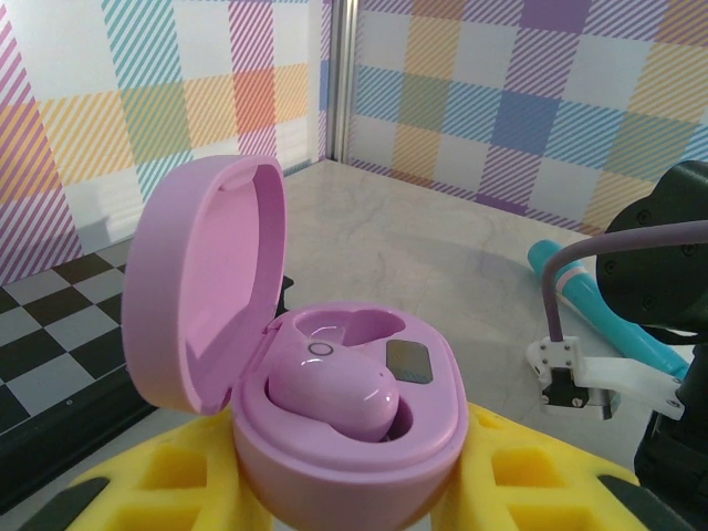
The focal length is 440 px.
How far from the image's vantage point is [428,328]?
0.321ft

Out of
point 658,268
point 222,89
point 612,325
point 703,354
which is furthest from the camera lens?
point 222,89

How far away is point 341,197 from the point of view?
682mm

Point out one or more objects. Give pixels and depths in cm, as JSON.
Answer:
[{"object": "pink charging case", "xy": [352, 448], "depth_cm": 5.7}, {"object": "teal stick", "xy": [586, 299], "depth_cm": 44.7}]

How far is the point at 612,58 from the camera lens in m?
0.593

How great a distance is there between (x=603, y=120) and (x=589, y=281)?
0.310m

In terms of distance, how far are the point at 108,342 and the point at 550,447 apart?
1.100 ft

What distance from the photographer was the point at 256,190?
0.096 m

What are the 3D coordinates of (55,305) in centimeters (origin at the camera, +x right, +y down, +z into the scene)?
(-24.1, 3.2, 35.5)

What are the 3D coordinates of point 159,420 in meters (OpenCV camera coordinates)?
(-0.139, 0.114, 0.319)

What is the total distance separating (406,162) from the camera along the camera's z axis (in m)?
0.828

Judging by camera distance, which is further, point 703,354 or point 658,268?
point 703,354

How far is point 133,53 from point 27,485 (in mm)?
434

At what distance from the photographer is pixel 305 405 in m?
0.063

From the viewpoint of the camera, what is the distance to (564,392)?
0.268 m

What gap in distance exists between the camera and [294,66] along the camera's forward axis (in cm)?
71.7

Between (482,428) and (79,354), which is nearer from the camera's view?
(482,428)

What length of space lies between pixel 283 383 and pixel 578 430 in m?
0.350
